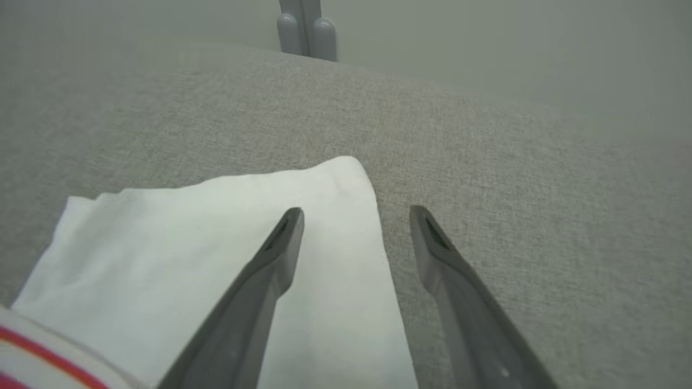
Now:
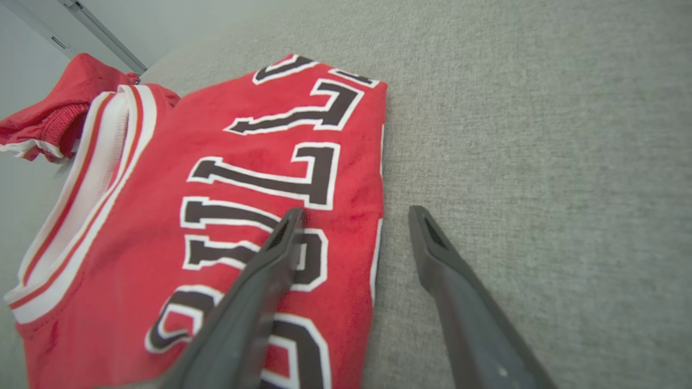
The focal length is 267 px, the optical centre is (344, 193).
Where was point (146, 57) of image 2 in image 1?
out of view
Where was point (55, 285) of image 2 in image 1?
out of view
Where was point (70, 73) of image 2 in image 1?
out of view
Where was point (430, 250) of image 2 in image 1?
on the gripper
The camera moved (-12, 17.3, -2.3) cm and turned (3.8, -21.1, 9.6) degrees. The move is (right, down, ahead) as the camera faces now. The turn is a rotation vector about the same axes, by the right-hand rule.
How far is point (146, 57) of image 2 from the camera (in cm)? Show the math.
Same point in image 1: out of view, so can't triangulate
Depth ≈ 91.5 cm
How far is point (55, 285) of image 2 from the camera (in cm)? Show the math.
Same point in image 1: out of view, so can't triangulate
Depth ≈ 13.4 cm
